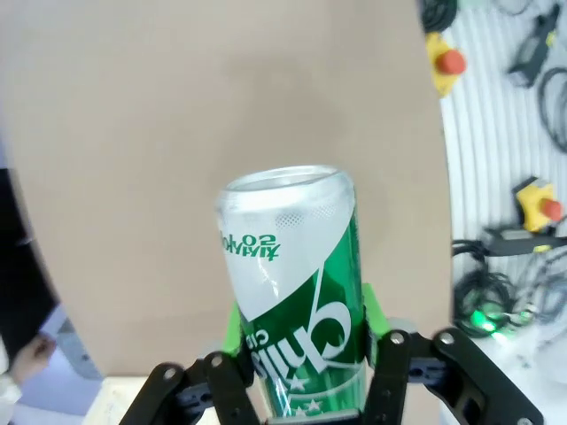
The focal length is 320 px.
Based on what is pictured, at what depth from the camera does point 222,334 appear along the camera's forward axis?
43.2 cm

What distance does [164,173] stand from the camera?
36.9 centimetres

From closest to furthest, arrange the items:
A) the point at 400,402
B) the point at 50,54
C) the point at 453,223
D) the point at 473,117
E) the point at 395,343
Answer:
the point at 400,402 → the point at 395,343 → the point at 50,54 → the point at 473,117 → the point at 453,223

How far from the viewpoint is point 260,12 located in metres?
0.318

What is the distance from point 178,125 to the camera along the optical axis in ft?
1.160

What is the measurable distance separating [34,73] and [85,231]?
245 millimetres

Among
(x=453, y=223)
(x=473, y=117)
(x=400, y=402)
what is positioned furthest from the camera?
(x=453, y=223)

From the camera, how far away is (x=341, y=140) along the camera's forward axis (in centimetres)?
36.2

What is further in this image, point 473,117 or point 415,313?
point 473,117

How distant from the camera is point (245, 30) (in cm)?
32.4

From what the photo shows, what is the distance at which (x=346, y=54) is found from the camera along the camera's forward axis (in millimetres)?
333

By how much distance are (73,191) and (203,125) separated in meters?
0.206

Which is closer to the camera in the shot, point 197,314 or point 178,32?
point 178,32

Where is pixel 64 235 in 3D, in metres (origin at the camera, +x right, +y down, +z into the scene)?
(-0.318, 0.027, 0.390)

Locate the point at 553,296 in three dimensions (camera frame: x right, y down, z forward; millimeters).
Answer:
(646, 189, 560)

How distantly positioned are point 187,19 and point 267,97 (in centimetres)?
13.8

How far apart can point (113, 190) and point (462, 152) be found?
54.6 cm

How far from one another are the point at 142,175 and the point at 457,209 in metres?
0.513

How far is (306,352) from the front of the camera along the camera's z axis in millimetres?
107

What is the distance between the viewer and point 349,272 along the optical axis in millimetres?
108

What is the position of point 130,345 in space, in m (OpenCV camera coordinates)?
(-0.242, 0.203, 0.441)

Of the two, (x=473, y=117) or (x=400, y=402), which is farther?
(x=473, y=117)

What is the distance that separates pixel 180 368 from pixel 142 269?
0.346 m
